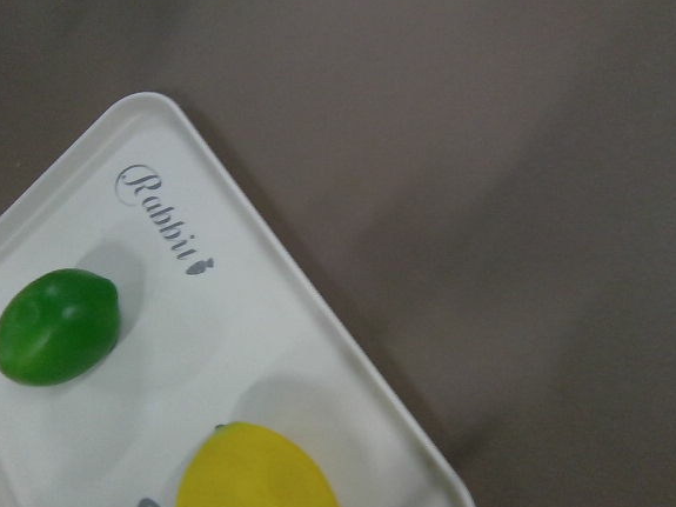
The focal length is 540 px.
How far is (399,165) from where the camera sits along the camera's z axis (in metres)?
0.27

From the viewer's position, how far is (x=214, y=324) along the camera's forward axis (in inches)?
11.14

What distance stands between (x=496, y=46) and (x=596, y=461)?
0.19 metres

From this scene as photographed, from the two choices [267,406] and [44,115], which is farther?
[44,115]

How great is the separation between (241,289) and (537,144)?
0.527 ft

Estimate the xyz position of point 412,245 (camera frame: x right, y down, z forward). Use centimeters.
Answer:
(3.5, -0.4, 26.0)

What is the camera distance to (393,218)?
0.871 ft

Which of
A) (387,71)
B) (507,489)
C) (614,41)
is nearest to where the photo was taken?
(507,489)

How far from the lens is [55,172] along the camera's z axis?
0.33 meters

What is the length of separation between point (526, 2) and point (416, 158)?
9.1cm

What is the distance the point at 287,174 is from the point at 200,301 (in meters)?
0.08

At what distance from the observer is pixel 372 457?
245 mm

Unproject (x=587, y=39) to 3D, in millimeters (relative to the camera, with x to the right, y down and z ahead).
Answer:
(115, -99, 252)

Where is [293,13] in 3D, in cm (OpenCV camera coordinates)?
(-2.5, -13.4, 30.5)

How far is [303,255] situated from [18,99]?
237mm

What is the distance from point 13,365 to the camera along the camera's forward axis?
0.26 metres

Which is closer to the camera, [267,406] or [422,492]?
[422,492]

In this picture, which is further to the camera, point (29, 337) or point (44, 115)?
point (44, 115)

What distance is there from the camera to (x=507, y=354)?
238 millimetres

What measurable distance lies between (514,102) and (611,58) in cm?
4.6

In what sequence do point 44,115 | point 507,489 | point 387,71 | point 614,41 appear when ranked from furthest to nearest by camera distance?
point 44,115, point 387,71, point 614,41, point 507,489

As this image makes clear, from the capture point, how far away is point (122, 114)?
320 mm

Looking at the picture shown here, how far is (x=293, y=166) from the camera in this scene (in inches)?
11.33
